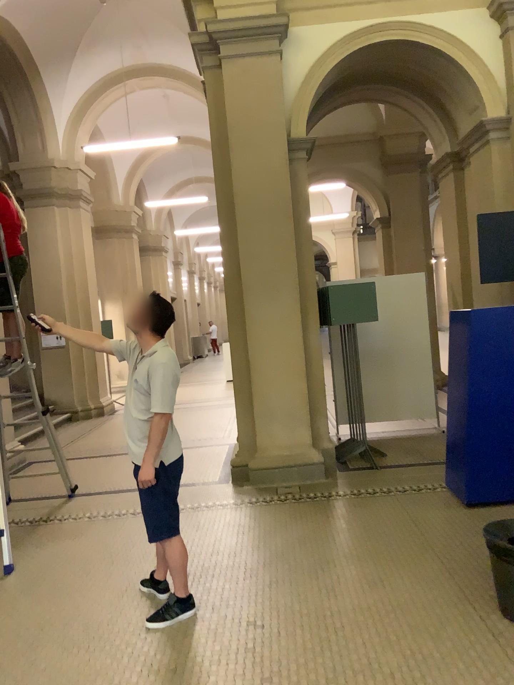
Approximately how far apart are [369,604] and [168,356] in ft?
5.39

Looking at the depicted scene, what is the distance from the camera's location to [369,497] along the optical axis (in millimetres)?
4578

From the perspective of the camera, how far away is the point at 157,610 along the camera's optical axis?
9.71 ft

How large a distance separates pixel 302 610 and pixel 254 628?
0.92ft

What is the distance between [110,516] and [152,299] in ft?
8.04

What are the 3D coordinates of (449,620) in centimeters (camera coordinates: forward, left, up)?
(273, -92, -134)

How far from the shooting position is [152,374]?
2820 mm

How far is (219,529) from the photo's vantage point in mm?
4172

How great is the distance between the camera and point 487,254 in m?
4.32

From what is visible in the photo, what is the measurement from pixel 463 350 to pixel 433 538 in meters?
1.39

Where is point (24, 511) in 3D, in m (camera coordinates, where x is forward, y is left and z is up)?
(4.73, 1.94, -1.41)

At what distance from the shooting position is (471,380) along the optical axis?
13.8ft

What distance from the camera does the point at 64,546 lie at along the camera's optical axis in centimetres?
412

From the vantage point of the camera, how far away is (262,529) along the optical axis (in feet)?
13.5

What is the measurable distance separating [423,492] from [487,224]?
7.08ft

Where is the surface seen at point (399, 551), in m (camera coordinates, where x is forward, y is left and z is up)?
(3.55, -0.88, -1.31)

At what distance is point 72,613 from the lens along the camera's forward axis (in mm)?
3150
